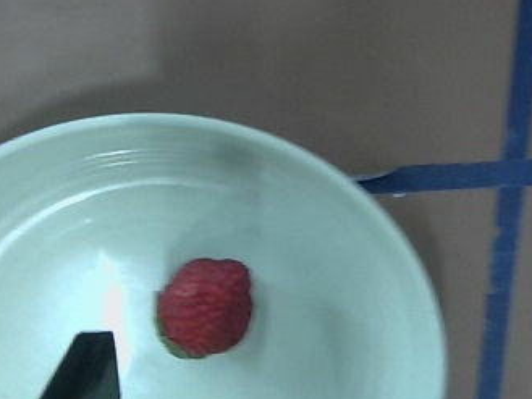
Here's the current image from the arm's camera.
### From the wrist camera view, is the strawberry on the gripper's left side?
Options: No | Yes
Yes

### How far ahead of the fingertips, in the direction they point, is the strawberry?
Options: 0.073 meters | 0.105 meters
0.073 meters

